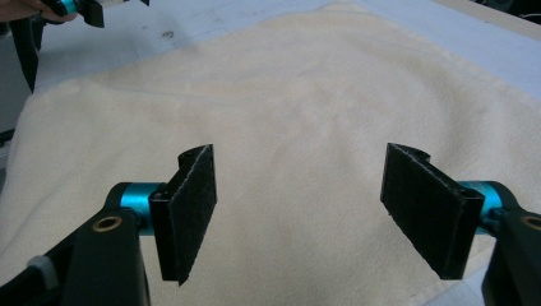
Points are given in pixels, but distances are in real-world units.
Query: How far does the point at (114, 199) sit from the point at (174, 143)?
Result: The distance is about 16.9 cm.
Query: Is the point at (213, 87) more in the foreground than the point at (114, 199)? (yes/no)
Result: no
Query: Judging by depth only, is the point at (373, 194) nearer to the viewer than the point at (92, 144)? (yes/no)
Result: yes
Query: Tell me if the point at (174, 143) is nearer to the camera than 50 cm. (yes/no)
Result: yes
